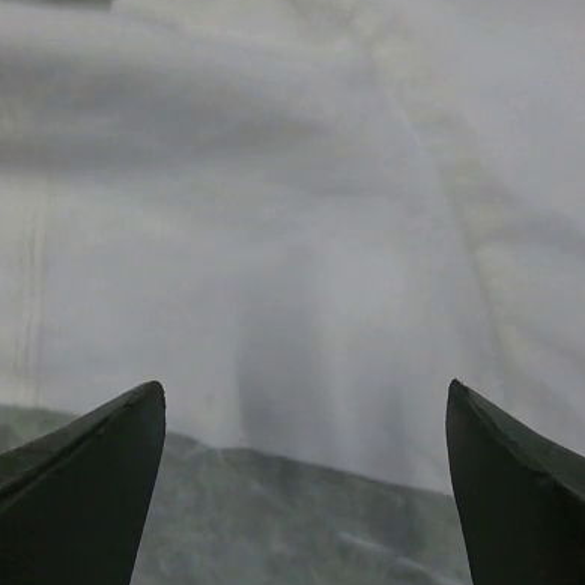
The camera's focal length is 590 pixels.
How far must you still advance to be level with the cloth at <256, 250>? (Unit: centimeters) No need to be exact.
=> I'd say 6 centimeters.
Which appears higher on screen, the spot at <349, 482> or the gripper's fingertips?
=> In the picture, the gripper's fingertips appear higher than the spot at <349, 482>.
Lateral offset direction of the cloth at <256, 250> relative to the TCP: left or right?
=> Left.
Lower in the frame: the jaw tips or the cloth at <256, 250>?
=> The jaw tips are lower in the frame.
